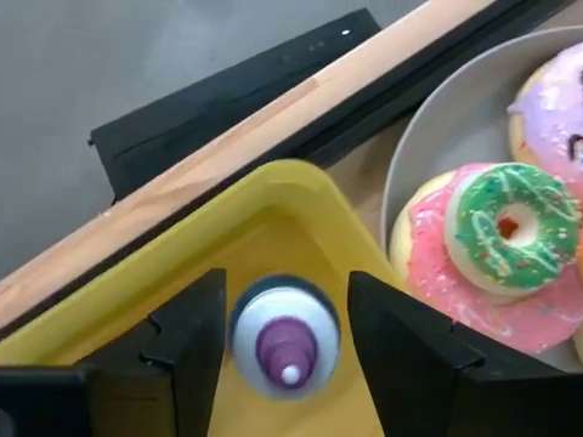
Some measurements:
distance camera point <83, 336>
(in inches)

7.1 in

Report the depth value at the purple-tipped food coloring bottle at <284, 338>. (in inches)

3.5 in

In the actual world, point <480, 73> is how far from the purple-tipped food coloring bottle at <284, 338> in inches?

6.4 in

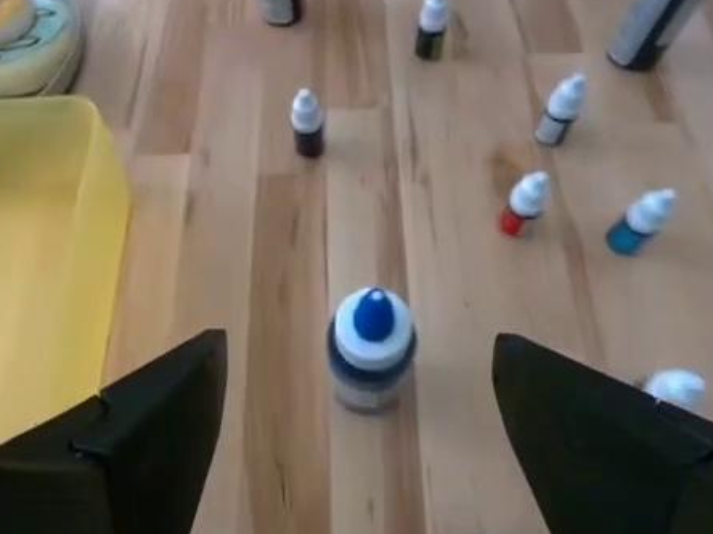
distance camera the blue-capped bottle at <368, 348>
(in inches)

7.0 in

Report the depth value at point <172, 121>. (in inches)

13.3 in

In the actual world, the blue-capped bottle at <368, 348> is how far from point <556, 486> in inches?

3.7 in

